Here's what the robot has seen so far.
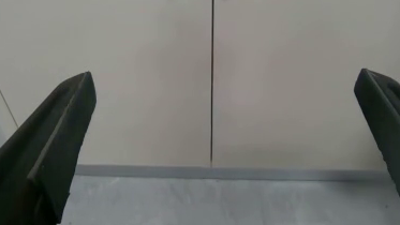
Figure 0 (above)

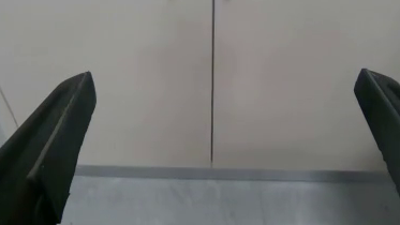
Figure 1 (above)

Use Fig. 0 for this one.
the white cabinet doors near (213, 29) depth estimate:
516mm.
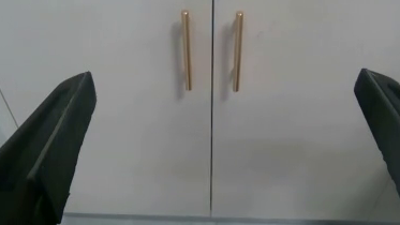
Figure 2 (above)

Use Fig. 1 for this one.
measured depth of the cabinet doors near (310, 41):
523mm.
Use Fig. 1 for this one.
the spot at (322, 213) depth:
787mm.
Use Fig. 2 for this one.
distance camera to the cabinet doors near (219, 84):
579mm.
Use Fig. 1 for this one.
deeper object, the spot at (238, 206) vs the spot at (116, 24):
The spot at (238, 206).
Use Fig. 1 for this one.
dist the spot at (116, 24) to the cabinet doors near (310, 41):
292mm.
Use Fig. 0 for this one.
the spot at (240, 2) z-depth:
484mm.
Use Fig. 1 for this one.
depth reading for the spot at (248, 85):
589mm.
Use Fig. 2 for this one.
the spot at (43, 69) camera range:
570mm.
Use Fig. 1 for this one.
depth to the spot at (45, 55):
556mm.
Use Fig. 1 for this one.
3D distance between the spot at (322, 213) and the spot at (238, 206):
187mm.
